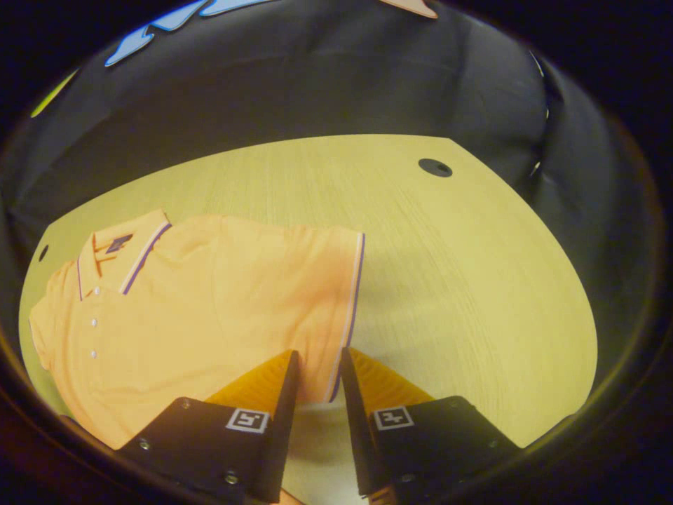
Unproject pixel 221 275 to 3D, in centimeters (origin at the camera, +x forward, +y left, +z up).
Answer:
(17.3, 9.8, -2.2)

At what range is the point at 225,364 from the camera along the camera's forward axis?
0.409 ft

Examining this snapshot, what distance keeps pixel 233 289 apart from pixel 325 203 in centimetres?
13.8

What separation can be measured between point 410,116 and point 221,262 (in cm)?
44.8

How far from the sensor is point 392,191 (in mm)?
255

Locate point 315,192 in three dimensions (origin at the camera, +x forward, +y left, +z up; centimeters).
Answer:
(25.1, 2.4, 7.9)

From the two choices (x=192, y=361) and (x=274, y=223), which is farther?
(x=274, y=223)

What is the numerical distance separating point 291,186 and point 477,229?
227mm

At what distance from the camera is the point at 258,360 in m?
0.131

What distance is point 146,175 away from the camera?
0.310m

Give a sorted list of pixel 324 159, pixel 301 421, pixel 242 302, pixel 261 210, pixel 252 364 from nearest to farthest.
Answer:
pixel 301 421 < pixel 252 364 < pixel 242 302 < pixel 261 210 < pixel 324 159

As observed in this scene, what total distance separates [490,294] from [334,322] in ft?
0.463

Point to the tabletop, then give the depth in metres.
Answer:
[465,280], 0.174 metres

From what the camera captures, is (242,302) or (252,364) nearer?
(252,364)

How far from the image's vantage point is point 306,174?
277 millimetres

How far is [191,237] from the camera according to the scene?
201 mm

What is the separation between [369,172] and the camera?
28.4cm

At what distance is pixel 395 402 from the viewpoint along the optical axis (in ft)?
0.249
